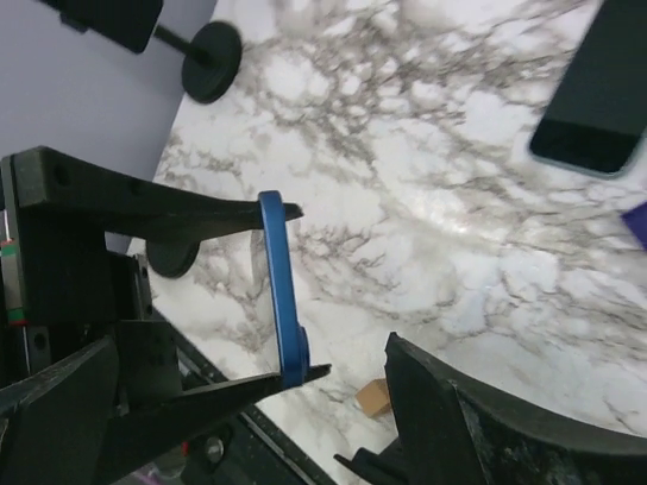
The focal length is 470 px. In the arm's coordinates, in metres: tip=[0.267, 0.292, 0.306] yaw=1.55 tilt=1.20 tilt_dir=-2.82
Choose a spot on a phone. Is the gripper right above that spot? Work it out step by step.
Phone: pixel (590, 130)
Where the gripper would land: (508, 364)
Error right in the image ≈ 0.078 m
Error up in the image ≈ 0.165 m
Image right, in the arm's axes = (cos(yaw), sin(yaw)) = (cos(1.55), sin(1.55)) = (0.021, 1.000)
Image up, in the arm's axes = (-sin(yaw), cos(yaw)) = (-1.000, 0.021)
Move = error right × image right + error up × image up = 0.078 × (0.021, 1.000) + 0.165 × (-1.000, 0.021) = (-0.163, 0.081) m
Target = tip + move = (0.267, 0.292) + (-0.163, 0.081) = (0.104, 0.373) m
Length of the move = √((-0.163)² + 0.081²) = 0.182 m
Lined up (within 0.02 m)? 0.182 ≥ 0.02, so no
